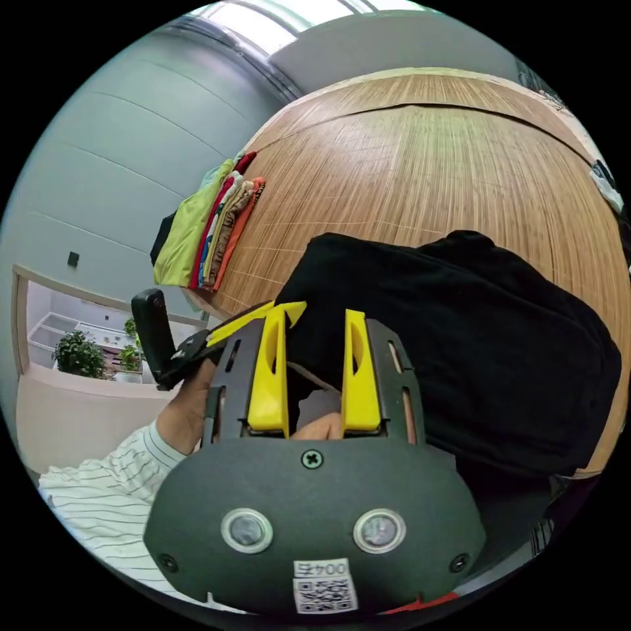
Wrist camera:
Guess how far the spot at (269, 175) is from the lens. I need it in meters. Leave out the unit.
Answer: 0.53
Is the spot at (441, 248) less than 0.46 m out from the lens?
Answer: yes
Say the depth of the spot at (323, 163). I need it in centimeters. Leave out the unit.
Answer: 38
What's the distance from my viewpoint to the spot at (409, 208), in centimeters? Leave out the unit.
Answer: 24
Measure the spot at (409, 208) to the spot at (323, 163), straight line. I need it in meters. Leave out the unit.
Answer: 0.31
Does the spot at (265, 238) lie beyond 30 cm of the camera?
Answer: yes
